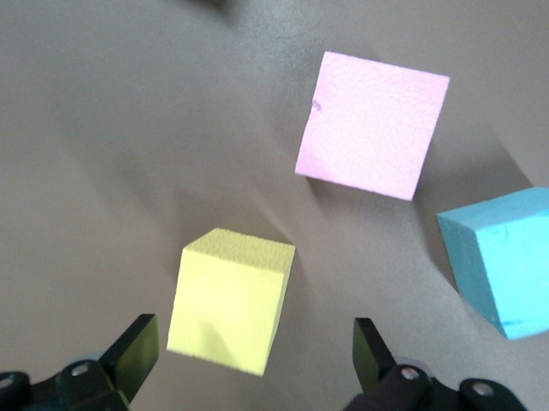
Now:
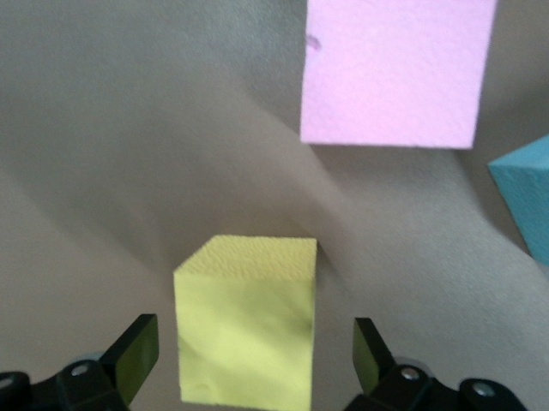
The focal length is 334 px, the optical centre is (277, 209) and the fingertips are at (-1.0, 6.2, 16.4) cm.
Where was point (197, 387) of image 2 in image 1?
[181, 339]
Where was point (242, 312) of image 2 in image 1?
[227, 288]
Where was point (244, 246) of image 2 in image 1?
[237, 240]
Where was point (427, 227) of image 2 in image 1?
[383, 254]
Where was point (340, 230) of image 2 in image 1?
[314, 243]
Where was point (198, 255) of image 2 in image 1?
[201, 239]
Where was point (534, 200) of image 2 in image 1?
[459, 247]
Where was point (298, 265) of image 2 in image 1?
[277, 261]
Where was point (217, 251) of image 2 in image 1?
[216, 239]
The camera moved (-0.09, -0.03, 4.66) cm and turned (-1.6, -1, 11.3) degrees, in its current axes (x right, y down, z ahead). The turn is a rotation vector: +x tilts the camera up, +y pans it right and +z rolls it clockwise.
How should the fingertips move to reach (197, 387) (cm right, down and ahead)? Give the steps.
Same point in image 1: (181, 339)
Lens distortion: small
With the camera's turn undone = (181, 339) rotated by (1.6, 1, -11.3) degrees = (214, 343)
Parallax in y = 343 - 387 = -44 px
Pixels from centre = 343 - 209 = 134 px
Depth = (focal length * move down - pixels from centre * move ahead) / parallax = (334 * (-0.03) - 134 * 4.66) / (-44) = (-10.02 - 624.44) / (-44) = -634.46 / (-44) = 14.4 cm
Right of the camera = (x - centre x) * depth / focal length = (197 - 277) * 14.4 / 334 = -3.4 cm
Down from the camera = (y - centre y) * depth / focal length = (387 - 209) * 14.4 / 334 = 7.7 cm
Offset = (right, down, depth) - fingertips = (-3.4, 7.7, 14.4) - (-1.0, 6.2, 16.4) = (-2.4, 1.5, -2.0) cm
Between the fingers? maybe
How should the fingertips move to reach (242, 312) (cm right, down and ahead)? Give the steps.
Same point in image 1: (227, 288)
Lens distortion: small
With the camera's turn undone = (227, 288) rotated by (1.6, 1, -11.3) degrees = (249, 286)
Parallax in y = 286 - 312 = -26 px
Pixels from centre = 286 - 209 = 77 px
Depth = (focal length * move down - pixels from centre * move ahead) / parallax = (334 * (-0.03) - 77 * 4.66) / (-26) = (-10.02 - 358.82) / (-26) = -368.84 / (-26) = 14.2 cm
Right of the camera = (x - centre x) * depth / focal length = (242 - 277) * 14.2 / 334 = -1.5 cm
Down from the camera = (y - centre y) * depth / focal length = (312 - 209) * 14.2 / 334 = 4.4 cm
Offset = (right, down, depth) - fingertips = (-1.5, 4.4, 14.2) - (-1.0, 6.2, 16.4) = (-0.5, -1.8, -2.2) cm
Between the fingers? no
